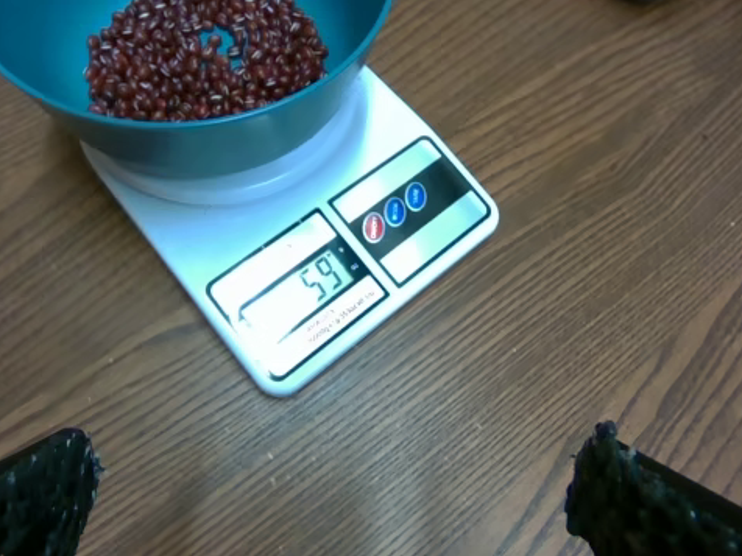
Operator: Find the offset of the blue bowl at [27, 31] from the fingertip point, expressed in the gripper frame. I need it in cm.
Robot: left 13.2 cm, then up 7.3 cm, then forward 16.3 cm
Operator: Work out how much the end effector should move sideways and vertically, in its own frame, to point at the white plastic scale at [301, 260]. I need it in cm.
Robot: left 1.9 cm, then down 2.5 cm
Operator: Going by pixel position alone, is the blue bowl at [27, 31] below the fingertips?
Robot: no
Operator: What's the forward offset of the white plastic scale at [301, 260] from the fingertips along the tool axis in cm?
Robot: 14.9 cm
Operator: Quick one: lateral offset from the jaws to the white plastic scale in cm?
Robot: left 1.9 cm
